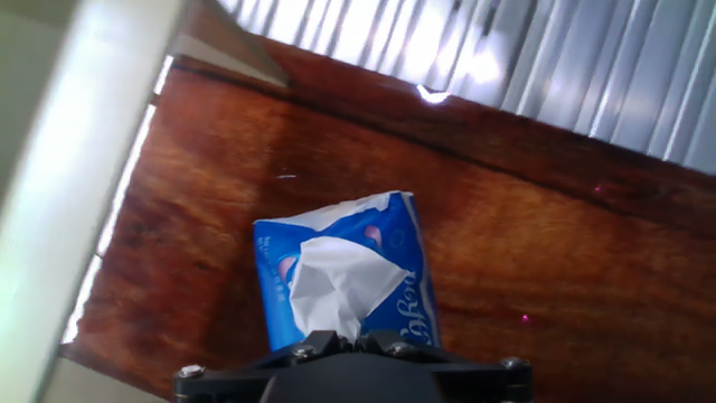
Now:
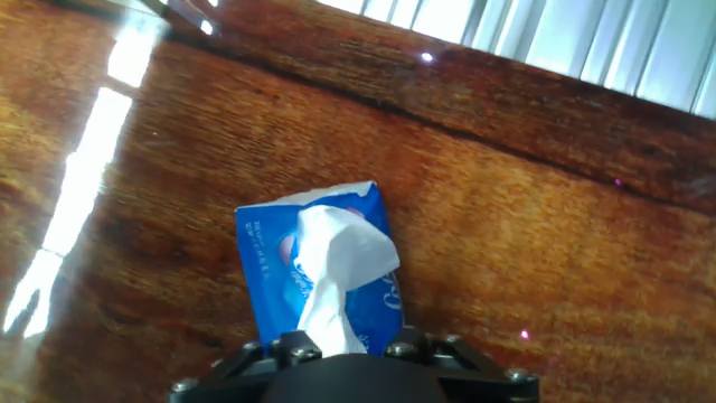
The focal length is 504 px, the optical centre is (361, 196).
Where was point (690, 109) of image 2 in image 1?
[646, 152]
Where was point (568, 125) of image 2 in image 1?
[566, 164]
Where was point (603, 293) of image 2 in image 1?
[589, 274]
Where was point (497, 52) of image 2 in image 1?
[519, 113]
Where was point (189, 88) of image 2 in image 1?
[306, 137]
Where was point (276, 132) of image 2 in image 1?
[368, 167]
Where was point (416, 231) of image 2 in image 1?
[464, 234]
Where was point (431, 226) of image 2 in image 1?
[474, 231]
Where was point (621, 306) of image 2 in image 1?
[600, 283]
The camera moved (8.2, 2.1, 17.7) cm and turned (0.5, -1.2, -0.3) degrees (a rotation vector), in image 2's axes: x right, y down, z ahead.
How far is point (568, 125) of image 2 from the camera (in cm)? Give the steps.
In image 1: (566, 164)
Lens distortion: small
Corrected for the turn = (566, 164) rotated by (-0.5, 1.2, 0.3) degrees = (578, 169)
Disparity in y = 169 - 125 = 44 px
Pixels from centre = 169 - 196 = -27 px
Depth = (focal length * move down - pixels from centre * move ahead) / disparity = (504 * 2.1 - (-27) * 17.7) / 44 = (1058.4 - (-477.9)) / 44 = 1536.3 / 44 = 34.9 cm
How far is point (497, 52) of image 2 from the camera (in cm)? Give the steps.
In image 1: (519, 113)
Lens distortion: small
Corrected for the turn = (519, 113) rotated by (-0.5, 1.2, 0.3) degrees = (531, 118)
Disparity in y = 118 - 52 = 66 px
Pixels from centre = 118 - 196 = -78 px
Depth = (focal length * move down - pixels from centre * move ahead) / disparity = (504 * 2.1 - (-78) * 17.7) / 66 = (1058.4 - (-1380.6)) / 66 = 2439 / 66 = 37.0 cm
